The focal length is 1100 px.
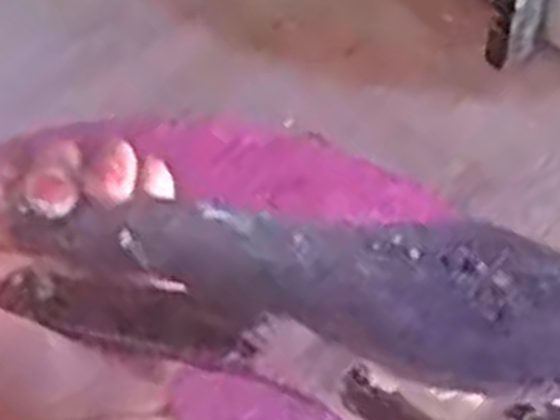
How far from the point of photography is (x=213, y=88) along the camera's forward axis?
667mm

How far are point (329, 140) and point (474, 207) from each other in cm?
9.5

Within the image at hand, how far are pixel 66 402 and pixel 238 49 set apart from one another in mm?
334

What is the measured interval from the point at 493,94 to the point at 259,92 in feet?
0.46

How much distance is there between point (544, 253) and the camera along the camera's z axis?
37.1 centimetres

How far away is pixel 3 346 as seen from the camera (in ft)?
1.33

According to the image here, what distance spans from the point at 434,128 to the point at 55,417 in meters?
0.31

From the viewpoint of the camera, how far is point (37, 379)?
404 mm

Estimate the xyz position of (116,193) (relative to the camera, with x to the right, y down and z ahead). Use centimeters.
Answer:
(-5.3, -0.6, 37.4)

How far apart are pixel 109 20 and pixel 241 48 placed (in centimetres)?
8.6

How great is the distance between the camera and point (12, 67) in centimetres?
68.1

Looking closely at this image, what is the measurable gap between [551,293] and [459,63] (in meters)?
0.32

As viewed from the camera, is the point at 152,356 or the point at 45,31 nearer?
the point at 152,356

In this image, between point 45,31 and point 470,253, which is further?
point 45,31

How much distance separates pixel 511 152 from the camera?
622 mm

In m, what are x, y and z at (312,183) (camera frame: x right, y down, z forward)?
(0.018, -0.015, 0.604)

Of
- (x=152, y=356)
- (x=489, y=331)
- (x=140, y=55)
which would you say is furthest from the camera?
(x=140, y=55)

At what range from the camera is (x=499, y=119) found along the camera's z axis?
63.8cm

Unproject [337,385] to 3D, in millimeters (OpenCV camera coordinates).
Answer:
(21, 63, 401)

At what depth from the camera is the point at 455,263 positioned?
14.40 inches

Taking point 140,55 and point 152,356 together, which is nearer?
point 152,356

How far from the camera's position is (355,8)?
2.316 feet

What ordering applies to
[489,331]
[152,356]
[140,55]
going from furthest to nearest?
1. [140,55]
2. [152,356]
3. [489,331]
